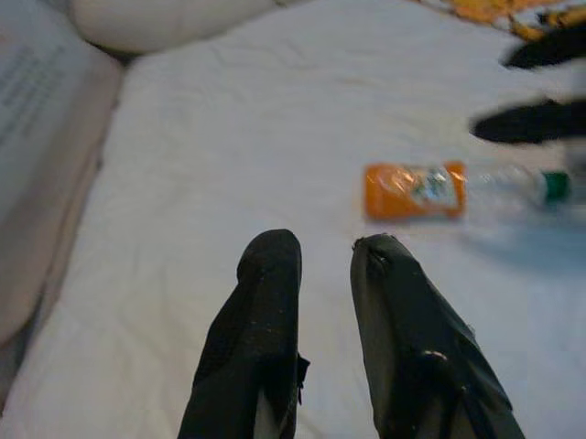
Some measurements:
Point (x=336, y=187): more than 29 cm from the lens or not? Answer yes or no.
Yes.
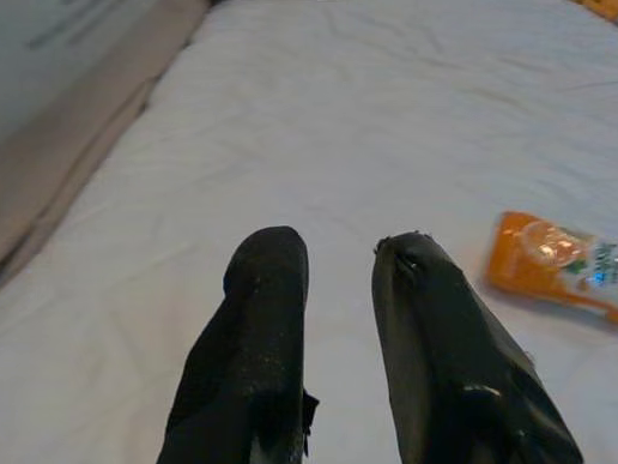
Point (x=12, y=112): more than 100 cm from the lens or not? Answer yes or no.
No.
